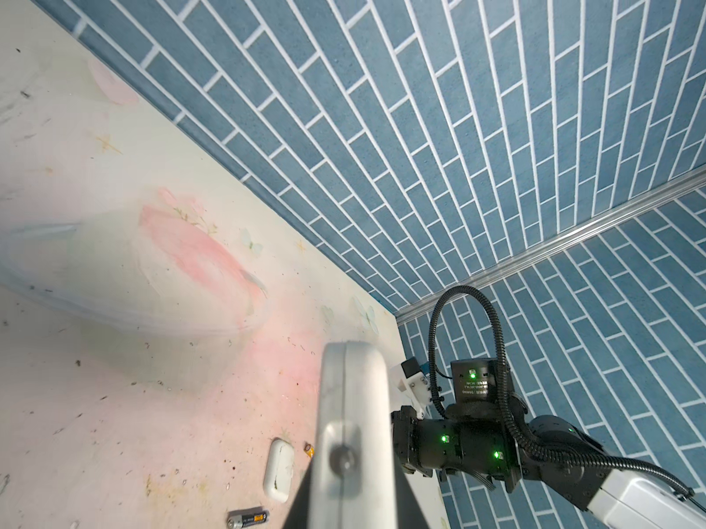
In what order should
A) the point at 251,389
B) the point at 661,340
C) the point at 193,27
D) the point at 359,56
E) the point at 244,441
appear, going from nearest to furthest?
the point at 244,441, the point at 251,389, the point at 193,27, the point at 359,56, the point at 661,340

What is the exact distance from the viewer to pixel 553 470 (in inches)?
11.30

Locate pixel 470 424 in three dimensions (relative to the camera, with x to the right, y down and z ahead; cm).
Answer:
(14.3, 18.3, 34.9)

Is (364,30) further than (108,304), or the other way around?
(364,30)

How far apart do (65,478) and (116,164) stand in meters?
0.277

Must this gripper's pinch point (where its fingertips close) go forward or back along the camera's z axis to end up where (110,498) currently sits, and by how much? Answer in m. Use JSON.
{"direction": "forward", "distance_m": 0.103}

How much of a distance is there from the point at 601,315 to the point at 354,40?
767mm

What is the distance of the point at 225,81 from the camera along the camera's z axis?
1.457 feet

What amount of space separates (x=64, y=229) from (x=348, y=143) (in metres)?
0.407

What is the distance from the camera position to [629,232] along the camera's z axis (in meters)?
0.755

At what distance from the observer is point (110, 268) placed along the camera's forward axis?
0.877ft

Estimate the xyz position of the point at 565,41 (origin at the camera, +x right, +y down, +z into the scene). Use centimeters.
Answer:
(31.8, -31.0, 47.3)

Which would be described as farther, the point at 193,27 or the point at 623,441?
the point at 623,441

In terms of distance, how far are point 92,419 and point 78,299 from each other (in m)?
0.089

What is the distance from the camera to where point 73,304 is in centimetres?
23.0

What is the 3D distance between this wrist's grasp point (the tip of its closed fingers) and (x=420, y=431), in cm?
33.0

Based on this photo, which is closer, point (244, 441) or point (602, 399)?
point (244, 441)

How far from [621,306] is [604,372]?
0.153 metres

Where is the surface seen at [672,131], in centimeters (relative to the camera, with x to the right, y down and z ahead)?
(64.8, -25.0, 63.0)

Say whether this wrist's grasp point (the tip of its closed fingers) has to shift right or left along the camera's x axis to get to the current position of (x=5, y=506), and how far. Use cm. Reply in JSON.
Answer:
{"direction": "left", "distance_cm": 19.6}

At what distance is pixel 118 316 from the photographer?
0.831 ft

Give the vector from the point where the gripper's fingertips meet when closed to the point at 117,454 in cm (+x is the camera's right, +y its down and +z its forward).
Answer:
(-17.3, 7.3, 11.8)

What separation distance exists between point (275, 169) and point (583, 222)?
0.801 metres

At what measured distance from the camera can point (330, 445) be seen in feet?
0.215

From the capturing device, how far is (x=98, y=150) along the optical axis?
31.3 cm

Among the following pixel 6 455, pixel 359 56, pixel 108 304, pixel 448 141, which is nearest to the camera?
pixel 6 455

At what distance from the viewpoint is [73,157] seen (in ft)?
0.946
